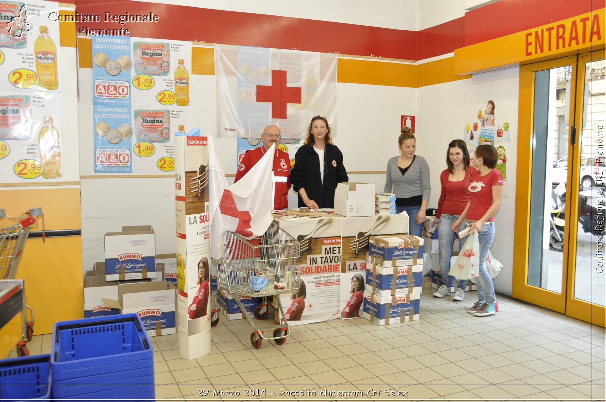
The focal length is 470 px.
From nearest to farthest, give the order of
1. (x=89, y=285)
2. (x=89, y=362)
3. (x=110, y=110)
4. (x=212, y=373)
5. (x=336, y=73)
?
(x=89, y=362) → (x=212, y=373) → (x=89, y=285) → (x=110, y=110) → (x=336, y=73)

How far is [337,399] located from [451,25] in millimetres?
4248

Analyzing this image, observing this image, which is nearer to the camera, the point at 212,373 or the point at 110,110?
the point at 212,373

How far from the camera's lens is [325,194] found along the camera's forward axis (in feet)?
14.6

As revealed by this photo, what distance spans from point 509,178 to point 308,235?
220 cm

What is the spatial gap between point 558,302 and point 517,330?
682 mm

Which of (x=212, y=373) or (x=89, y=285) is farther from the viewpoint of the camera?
(x=89, y=285)

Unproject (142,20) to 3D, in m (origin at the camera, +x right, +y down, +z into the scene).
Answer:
(-1.51, -1.71, 4.44)

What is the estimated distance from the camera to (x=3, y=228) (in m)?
3.03

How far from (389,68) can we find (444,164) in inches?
52.3

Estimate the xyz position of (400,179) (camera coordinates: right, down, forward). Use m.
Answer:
(0.95, -0.21, 4.57)

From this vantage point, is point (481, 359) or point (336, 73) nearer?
point (481, 359)

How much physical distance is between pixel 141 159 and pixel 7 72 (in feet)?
4.65

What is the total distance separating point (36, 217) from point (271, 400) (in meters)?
2.17

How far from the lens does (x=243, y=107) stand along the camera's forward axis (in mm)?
4902

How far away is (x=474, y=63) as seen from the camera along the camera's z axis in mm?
4617

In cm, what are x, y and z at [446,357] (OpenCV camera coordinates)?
(95, 104, 312)

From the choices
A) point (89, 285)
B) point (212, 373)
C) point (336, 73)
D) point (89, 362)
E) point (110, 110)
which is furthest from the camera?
point (336, 73)

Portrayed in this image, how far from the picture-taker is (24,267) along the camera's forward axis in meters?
3.46

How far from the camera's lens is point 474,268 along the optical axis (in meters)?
3.91

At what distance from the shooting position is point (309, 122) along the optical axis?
5254mm

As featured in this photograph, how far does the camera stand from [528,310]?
4.17m

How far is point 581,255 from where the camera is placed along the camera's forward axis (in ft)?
12.7
